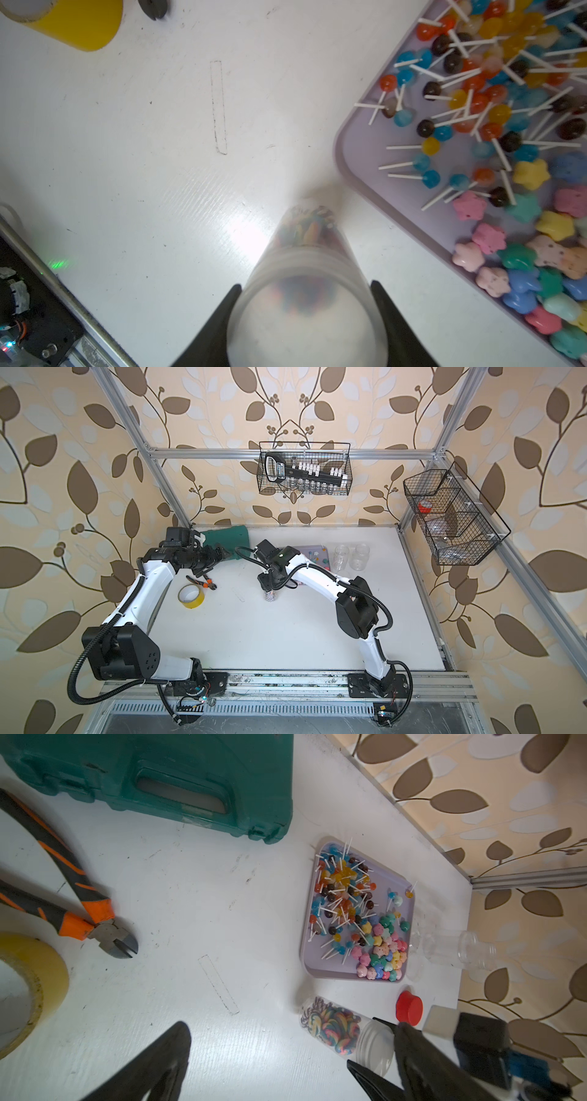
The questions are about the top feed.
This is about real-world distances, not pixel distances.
1. Measure the straight-line distance from the spot at (356, 229) to the spot at (336, 53). Roughly is fine.
About 6 in apart.
2. Need depth of the spot at (336, 53) from the camera. Roughly is fine.
Roughly 8 in.
3. For this image, determine the depth of the spot at (226, 216). Roughly is fine.
It's about 9 in away.
4. does the camera sit more than 10 in from the spot at (251, 114)
Yes or no?
No.
5. Depth estimate for the spot at (356, 229), please. Roughly is fine.
It's 8 in away.
6. From this vantage point, how far off is the spot at (486, 158)? Roughly is fine.
7 in.
7. Please tell me whether the spot at (235, 51) or the spot at (76, 153) is farther from the camera.
The spot at (76, 153), it's more distant.
